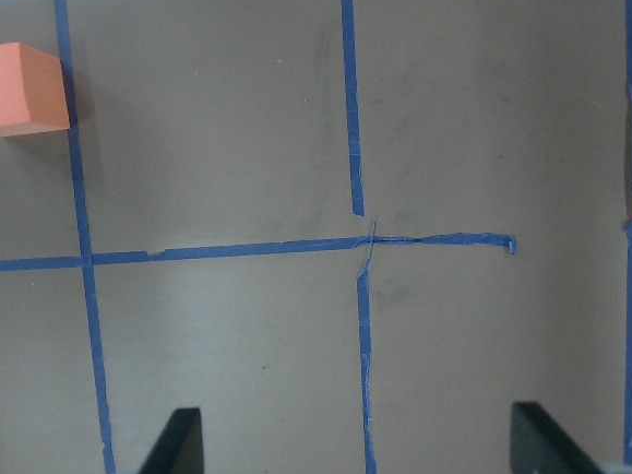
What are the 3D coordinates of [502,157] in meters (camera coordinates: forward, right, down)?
(0.435, 0.160, -0.068)

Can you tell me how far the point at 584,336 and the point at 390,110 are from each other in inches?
10.46

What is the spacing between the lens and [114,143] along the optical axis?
1.442 feet

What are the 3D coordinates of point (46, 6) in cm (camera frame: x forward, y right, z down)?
(42.6, -22.9, -19.6)

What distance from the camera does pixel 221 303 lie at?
45.6 centimetres

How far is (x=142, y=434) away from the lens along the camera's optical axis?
0.472 metres

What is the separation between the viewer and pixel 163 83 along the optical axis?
43.2cm

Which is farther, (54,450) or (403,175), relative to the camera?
(54,450)

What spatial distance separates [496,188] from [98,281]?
0.361m

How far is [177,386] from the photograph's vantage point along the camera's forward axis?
466 millimetres

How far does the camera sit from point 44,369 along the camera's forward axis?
18.35 inches

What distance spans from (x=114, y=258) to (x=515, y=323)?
0.363 metres

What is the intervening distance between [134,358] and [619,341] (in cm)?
43.8

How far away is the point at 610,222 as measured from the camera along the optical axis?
0.441m

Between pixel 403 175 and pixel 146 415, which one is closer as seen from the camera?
pixel 403 175

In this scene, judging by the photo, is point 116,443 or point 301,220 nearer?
point 301,220

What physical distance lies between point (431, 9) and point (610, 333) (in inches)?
12.77

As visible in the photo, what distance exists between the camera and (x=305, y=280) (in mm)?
452

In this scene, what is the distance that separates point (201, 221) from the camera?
44.7 cm

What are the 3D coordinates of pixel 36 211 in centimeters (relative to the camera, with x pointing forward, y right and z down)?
(44.8, -24.8, -2.3)

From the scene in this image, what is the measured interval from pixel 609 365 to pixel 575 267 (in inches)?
3.82
